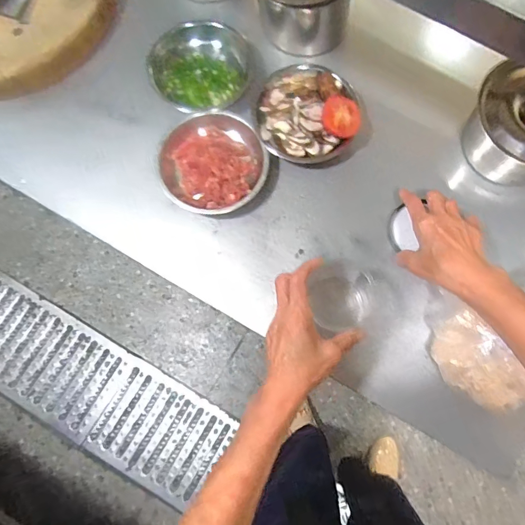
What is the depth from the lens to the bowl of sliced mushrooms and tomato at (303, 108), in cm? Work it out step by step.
Edge pixels: (253, 115), (364, 115)
Physical size across the line of sight ≈ 15.5 cm
Apparent size = 364 - 253 = 111 px
Focal length ≈ 420 px
Distance = focal length · physical size / apparent size = 420 · 15.5 / 111 = 58.6 cm
